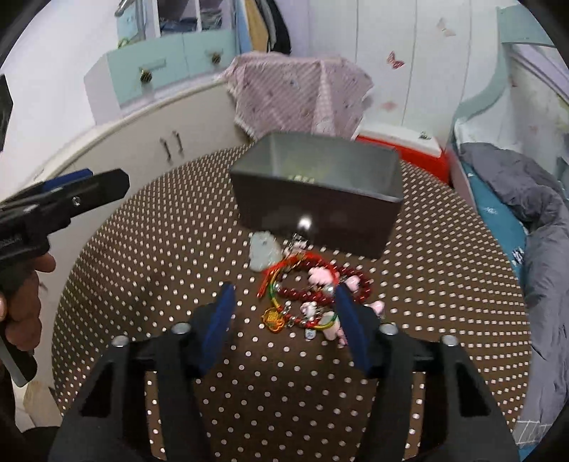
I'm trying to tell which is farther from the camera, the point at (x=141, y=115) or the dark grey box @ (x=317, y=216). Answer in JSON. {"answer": "point at (x=141, y=115)"}
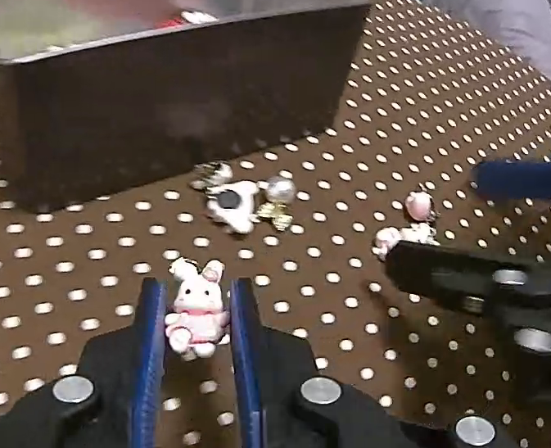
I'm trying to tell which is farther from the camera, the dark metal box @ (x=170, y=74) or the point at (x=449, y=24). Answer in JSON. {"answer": "point at (x=449, y=24)"}
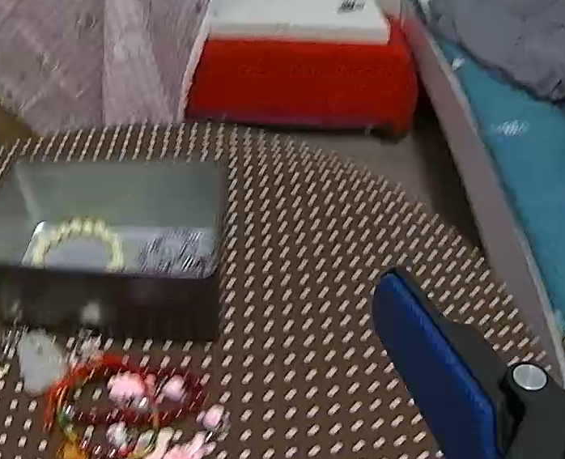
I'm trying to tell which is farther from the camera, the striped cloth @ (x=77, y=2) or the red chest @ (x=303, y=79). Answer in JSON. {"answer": "red chest"}
